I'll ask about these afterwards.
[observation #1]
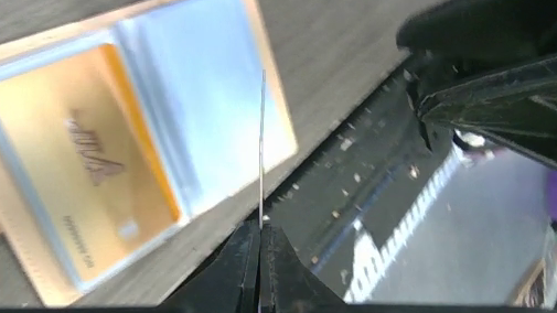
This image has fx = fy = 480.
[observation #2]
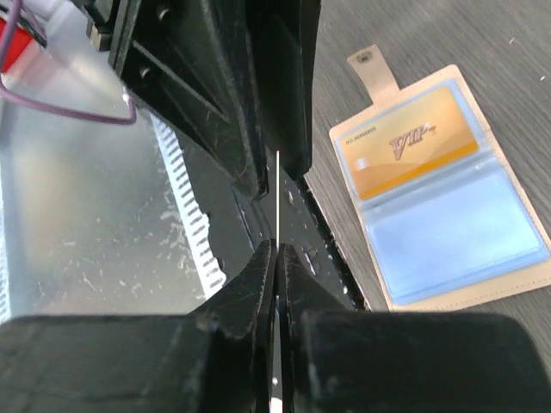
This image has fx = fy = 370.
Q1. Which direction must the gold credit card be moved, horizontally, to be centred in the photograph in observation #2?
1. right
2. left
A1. 2

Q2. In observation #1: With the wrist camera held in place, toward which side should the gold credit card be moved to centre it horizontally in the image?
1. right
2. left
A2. 1

